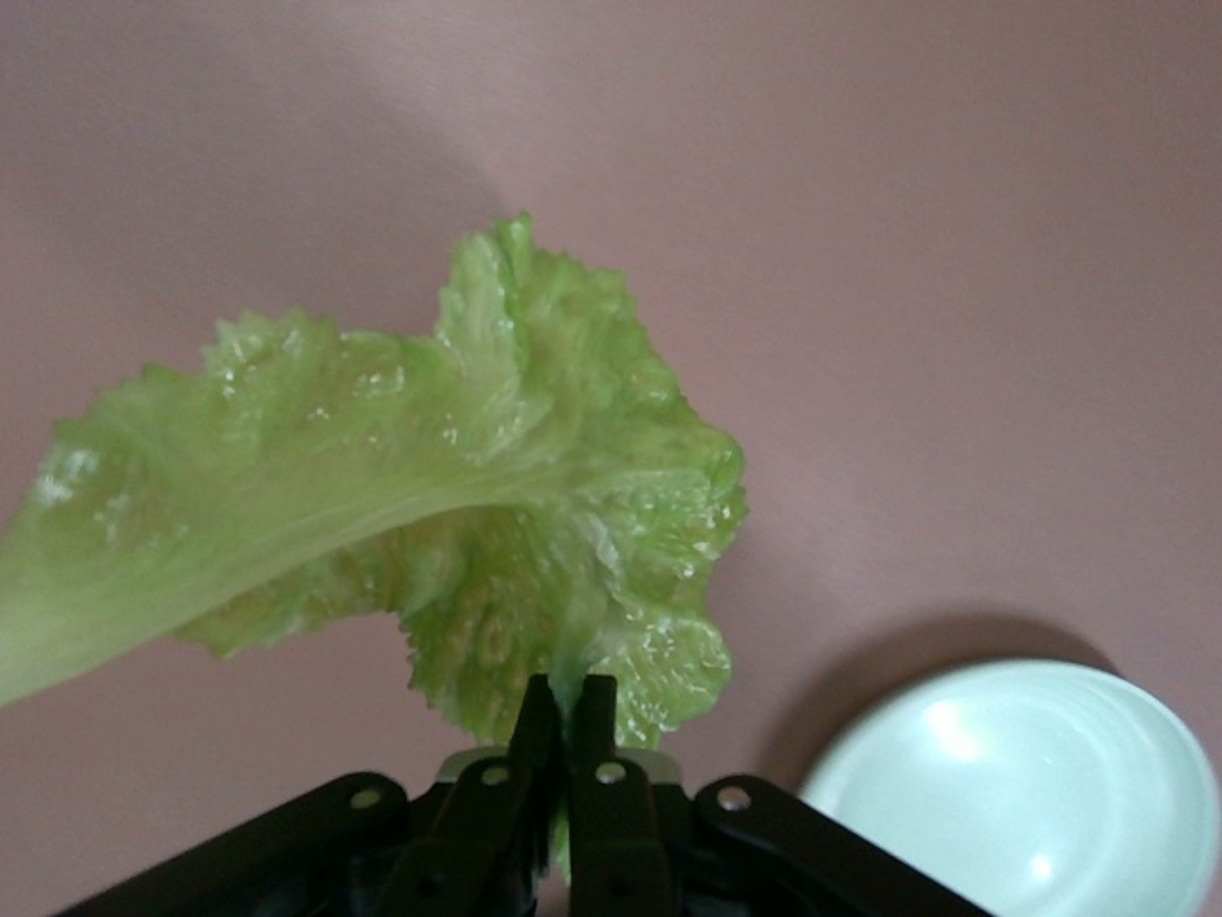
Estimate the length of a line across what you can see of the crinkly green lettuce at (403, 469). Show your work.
Physical size ~ 12.3 cm
Edge pixels: (52, 443), (741, 495)
Apparent size = sqrt((741 - 52)**2 + (495 - 443)**2) = 691 px
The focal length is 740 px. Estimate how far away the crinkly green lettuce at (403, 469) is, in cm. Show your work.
Distance = focal length * physical size / apparent size = 740 * 12.3 / 691 = 13.2 cm
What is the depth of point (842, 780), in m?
0.330
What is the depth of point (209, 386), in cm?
12.1
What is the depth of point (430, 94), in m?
0.270
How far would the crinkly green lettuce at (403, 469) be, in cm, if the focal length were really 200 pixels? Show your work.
Distance = focal length * physical size / apparent size = 200 * 12.3 / 691 = 3.6 cm
